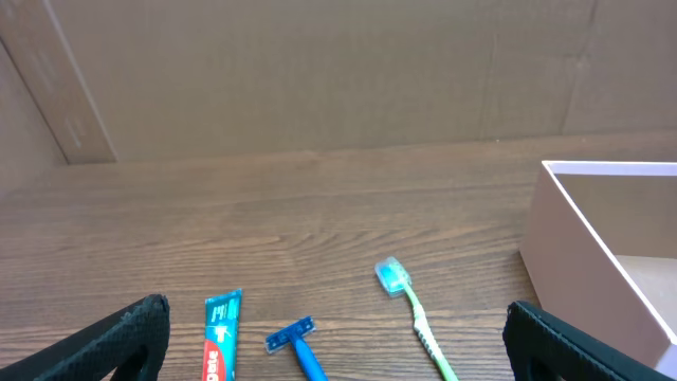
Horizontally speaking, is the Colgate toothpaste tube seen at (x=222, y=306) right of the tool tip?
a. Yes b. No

b

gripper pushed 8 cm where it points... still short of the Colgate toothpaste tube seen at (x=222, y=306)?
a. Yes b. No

a

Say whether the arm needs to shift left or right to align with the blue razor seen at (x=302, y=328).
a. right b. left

b

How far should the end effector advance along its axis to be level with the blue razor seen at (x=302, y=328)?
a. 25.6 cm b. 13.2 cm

b

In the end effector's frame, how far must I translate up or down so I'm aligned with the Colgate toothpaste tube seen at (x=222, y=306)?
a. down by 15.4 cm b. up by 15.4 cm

a

